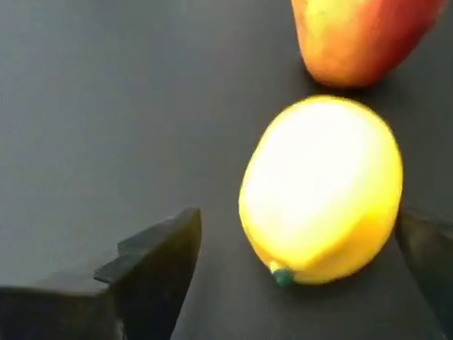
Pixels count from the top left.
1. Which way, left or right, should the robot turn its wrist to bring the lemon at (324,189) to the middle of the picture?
right
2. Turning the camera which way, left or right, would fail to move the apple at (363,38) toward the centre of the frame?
left
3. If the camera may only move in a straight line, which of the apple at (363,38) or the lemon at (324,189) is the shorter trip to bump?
the lemon
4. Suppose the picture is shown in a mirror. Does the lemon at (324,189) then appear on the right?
no
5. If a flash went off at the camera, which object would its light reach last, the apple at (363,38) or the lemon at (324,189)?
the apple
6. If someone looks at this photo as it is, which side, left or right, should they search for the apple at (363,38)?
right
